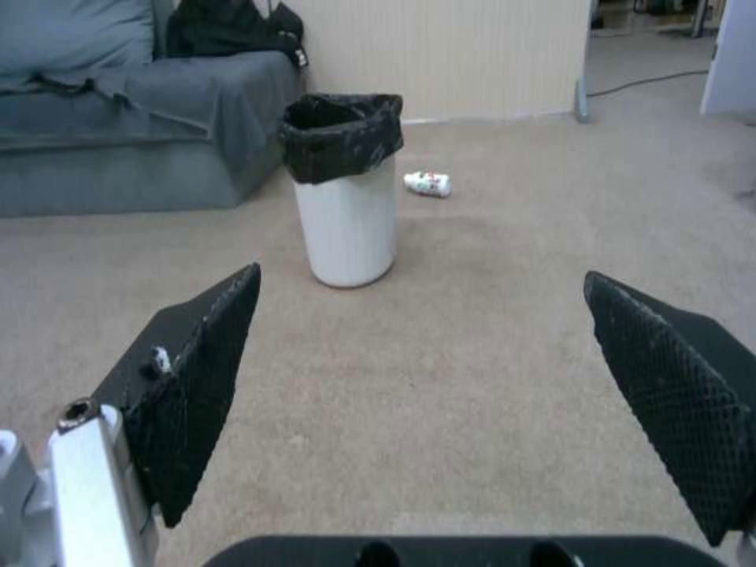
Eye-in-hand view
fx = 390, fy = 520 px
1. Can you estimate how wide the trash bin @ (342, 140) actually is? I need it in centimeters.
19.7 centimeters
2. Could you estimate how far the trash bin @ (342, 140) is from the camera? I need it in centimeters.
67.2 centimeters
